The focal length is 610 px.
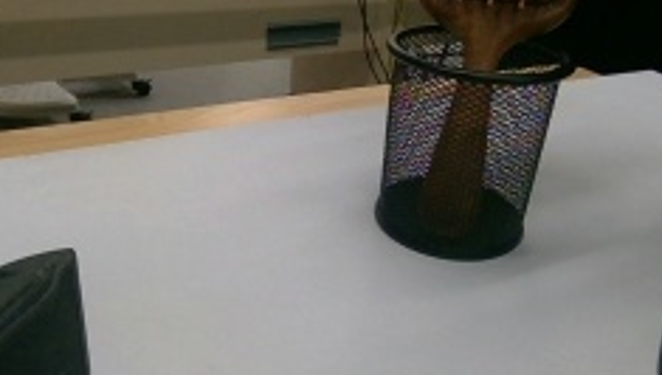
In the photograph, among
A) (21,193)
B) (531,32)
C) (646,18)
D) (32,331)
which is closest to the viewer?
(32,331)

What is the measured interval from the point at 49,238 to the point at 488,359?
8.79 inches

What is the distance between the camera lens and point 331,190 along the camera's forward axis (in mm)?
375

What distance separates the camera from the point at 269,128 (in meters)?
0.454

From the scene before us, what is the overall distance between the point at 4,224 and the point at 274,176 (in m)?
0.157

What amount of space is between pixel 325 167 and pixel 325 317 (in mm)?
152

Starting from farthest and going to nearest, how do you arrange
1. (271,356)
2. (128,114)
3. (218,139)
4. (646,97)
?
(128,114), (646,97), (218,139), (271,356)

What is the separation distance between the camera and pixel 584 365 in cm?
25.3

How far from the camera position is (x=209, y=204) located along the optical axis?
350 mm

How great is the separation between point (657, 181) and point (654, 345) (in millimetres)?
183

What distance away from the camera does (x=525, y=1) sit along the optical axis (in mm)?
315

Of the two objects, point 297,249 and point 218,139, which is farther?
point 218,139

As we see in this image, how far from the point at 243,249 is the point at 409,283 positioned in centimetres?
8.6

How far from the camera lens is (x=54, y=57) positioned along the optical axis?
4.436 ft

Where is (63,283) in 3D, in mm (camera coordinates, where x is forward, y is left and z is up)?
(82, 37, -13)

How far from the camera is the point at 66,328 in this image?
0.082 m

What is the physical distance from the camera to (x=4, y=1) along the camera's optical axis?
1.250 m

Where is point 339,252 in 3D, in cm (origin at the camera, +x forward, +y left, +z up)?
(31.6, -0.4, -3.4)

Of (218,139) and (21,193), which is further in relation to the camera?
(218,139)

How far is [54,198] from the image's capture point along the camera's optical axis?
1.127 ft

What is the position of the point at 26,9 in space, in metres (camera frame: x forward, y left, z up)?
(1.277, 0.636, 0.369)

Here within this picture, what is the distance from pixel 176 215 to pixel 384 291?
12.6 centimetres

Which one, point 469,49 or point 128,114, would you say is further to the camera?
point 128,114
